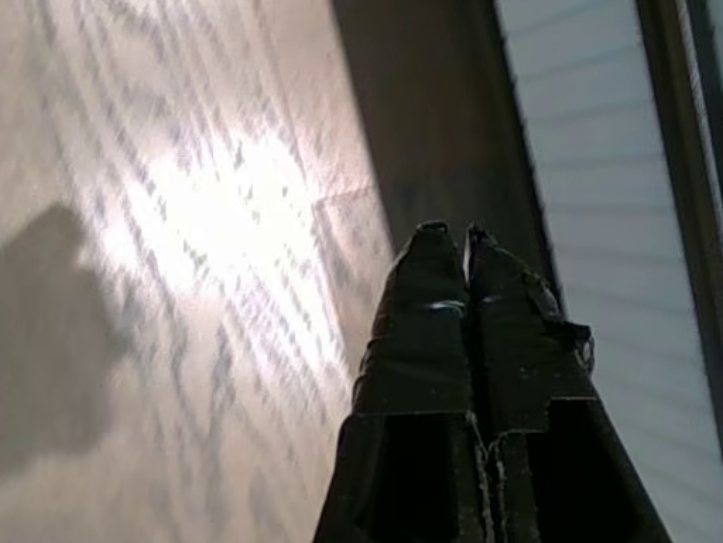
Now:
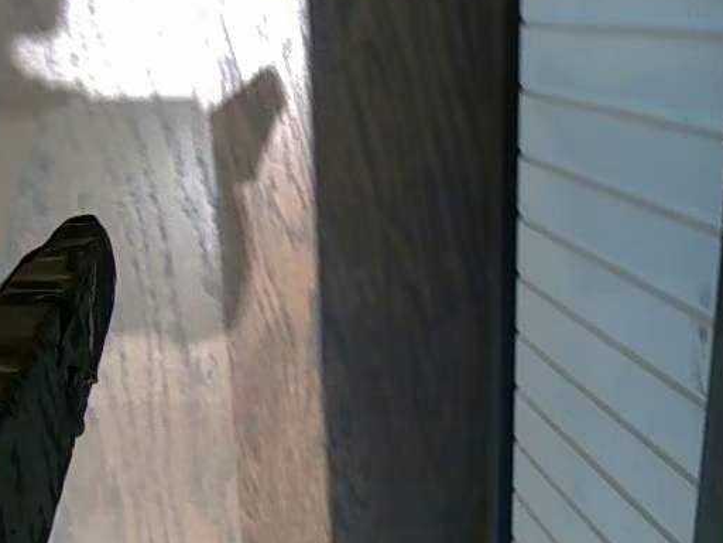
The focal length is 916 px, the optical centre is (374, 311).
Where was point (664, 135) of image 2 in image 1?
[653, 266]
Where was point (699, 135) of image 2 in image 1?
[673, 265]
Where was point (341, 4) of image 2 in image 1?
[406, 210]
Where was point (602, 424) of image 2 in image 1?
[660, 449]
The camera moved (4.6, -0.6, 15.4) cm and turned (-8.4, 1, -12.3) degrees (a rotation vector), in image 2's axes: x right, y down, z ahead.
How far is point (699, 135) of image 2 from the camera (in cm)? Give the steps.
In image 1: (673, 265)
Lens distortion: small
Without the rotation = (673, 265) rotated by (8.4, -1, 12.3) degrees = (677, 194)
Disparity in y = 194 - 135 = 59 px
Pixels from centre = 194 - 311 = -117 px
Depth = (focal length · move down - pixels from centre · move ahead) / disparity = (916 · (-0.6) - (-117) · 15.4) / 59 = (-549.6 - (-1801.8)) / 59 = 1252.2 / 59 = 21.2 cm
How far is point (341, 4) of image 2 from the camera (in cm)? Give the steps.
In image 1: (406, 210)
Lens distortion: small
Without the rotation = (406, 210) rotated by (8.4, -1, 12.3) degrees = (427, 80)
Disparity in x = 427 - 341 = 86 px
Pixels from centre = 427 - 374 = 53 px
Depth = (focal length · move right - pixels from centre · move ahead) / disparity = (916 · 4.6 - 53 · 15.4) / 86 = (4213.6 - 816.2) / 86 = 3397.4 / 86 = 39.5 cm
